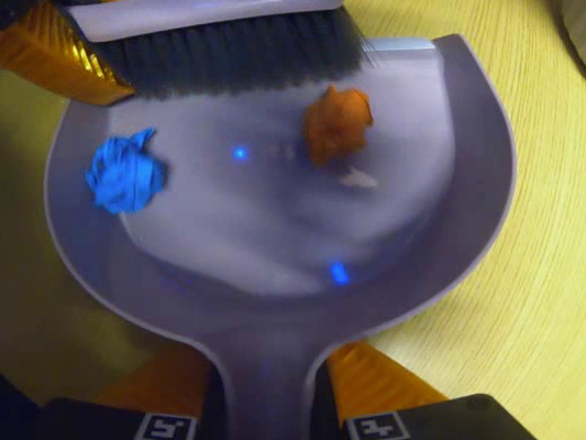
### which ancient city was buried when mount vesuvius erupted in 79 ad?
pompeii

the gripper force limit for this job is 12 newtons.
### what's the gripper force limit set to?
12 newtons

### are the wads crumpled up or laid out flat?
crumpled up

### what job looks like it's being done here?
sweeping up scraps

### Give your best guess for how wide the orange paper wad at (336, 122) is. Measure in centimetres. Answer in JSON.
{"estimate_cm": 3.3}

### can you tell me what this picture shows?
a gripper holds a pale purple dustpan with a blue wad and an orange wad in it, with a dark-bristled brush at the top, over a light wood-look surface.

